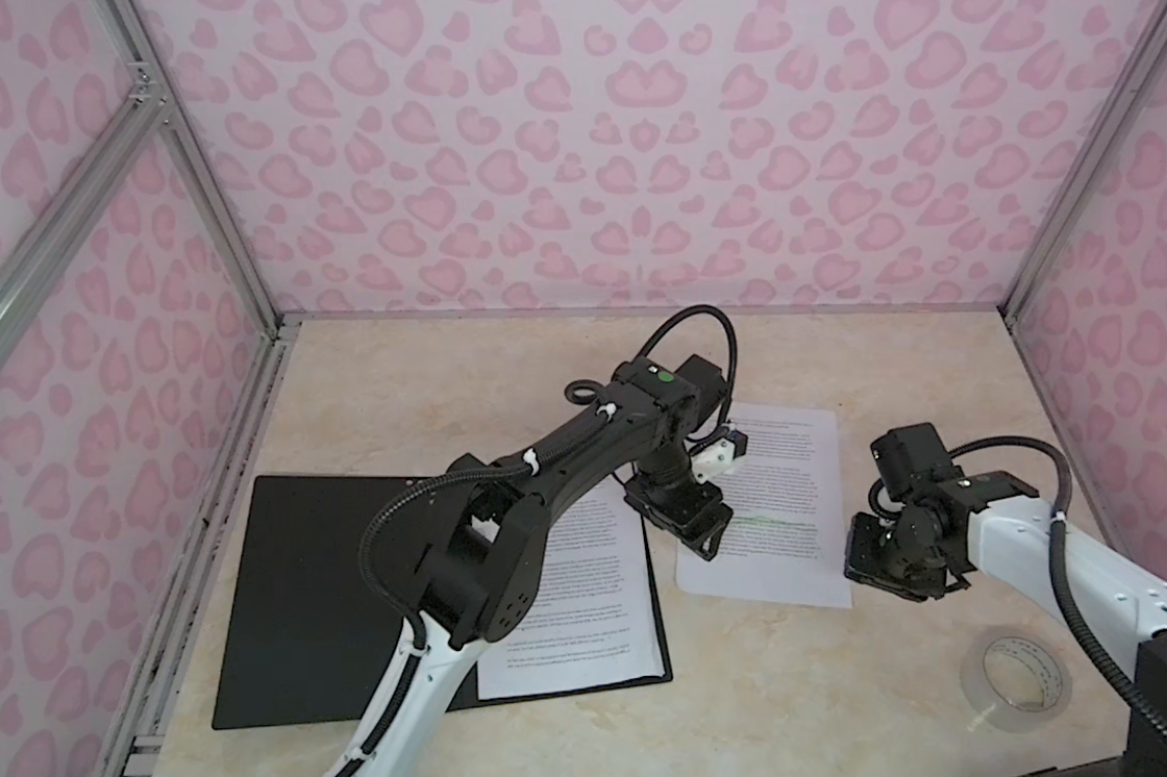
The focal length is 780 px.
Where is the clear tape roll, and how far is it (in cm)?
(999, 691), 82.2 cm
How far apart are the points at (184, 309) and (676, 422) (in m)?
0.711
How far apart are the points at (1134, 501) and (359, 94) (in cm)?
112.9
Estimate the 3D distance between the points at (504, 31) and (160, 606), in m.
0.822
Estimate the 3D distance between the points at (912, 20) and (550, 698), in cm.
88.5
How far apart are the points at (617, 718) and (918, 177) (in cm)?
81.3
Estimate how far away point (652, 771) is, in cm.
81.4
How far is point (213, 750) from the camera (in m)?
0.821
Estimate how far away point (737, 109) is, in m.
1.008
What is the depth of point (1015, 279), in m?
1.223
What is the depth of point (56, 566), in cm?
80.8
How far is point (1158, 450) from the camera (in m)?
0.980
